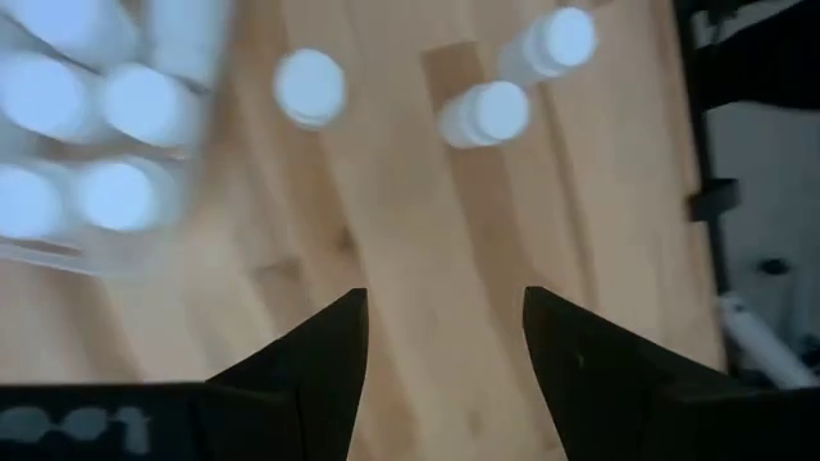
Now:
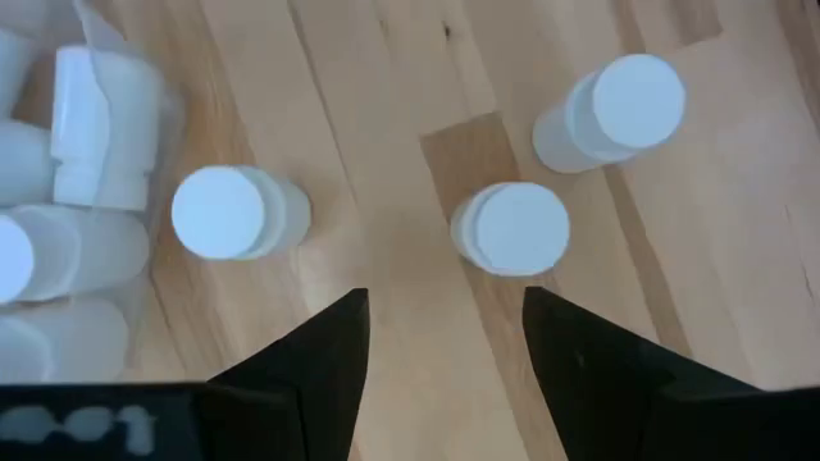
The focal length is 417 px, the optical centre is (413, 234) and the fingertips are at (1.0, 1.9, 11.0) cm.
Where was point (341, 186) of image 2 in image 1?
[358, 78]
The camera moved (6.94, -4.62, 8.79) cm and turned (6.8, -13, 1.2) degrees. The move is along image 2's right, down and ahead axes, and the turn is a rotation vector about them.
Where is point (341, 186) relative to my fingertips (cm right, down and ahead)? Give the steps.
In image 1: (358, 78)
Lens distortion: small
With the camera's turn undone = (358, 78) rotated by (-6.8, 13, -1.2) degrees = (451, 133)
Disparity in x = 451 - 341 = 110 px
Pixels from centre = 451 - 413 = 38 px
Depth = (focal length * move right - pixels from centre * move ahead) / disparity = (417 * 6.94 - 38 * 8.79) / 110 = (2893.98 - 334.02) / 110 = 2559.96 / 110 = 23.3 cm
Right of the camera = (x - centre x) * depth / focal length = (341 - 413) * 23.3 / 417 = -4.0 cm
Down from the camera = (y - centre y) * depth / focal length = (186 - 234) * 23.3 / 417 = -2.7 cm
Offset = (right, down, depth) - fingertips = (-4.0, -2.7, 23.3) - (1.0, 1.9, 11.0) = (-5.0, -4.6, 12.3) cm
Is that point where the fingertips would close? no
